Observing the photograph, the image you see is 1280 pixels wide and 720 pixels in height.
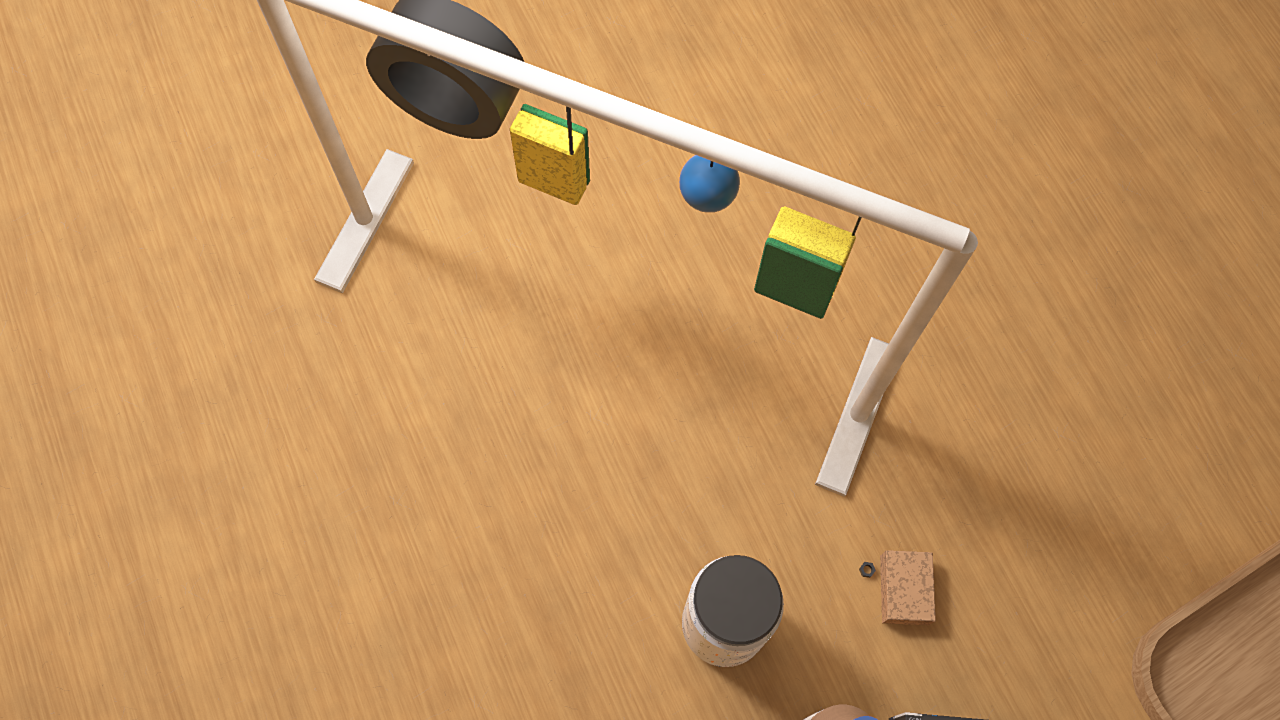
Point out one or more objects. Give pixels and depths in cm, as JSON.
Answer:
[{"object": "ball", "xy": [708, 185], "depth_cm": 86.9}, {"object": "sponge", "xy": [803, 262], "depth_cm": 87.6}]

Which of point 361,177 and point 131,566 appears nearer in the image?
point 131,566

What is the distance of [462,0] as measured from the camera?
1.351 meters

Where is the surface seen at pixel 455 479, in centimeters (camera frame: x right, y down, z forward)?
(-17.5, 11.3, 116.8)

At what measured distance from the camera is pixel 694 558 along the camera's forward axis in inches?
45.10

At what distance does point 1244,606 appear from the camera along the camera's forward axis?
3.725 feet

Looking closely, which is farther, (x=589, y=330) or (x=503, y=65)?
(x=589, y=330)

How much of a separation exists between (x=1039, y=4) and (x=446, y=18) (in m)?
0.757

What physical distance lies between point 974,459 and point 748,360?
23.6cm

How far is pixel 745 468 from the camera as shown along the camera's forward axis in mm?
1176

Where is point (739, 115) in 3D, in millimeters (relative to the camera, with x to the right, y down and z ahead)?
(106, -259, 1308)

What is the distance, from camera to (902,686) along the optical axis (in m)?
1.109

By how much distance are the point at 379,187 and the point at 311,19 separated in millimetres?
229

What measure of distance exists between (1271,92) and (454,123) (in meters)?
0.905

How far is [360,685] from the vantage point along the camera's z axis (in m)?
1.102

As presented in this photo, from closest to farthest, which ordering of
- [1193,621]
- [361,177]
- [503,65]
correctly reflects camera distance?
[503,65] → [1193,621] → [361,177]

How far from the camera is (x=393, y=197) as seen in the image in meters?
1.261

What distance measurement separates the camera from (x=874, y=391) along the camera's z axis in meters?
1.096
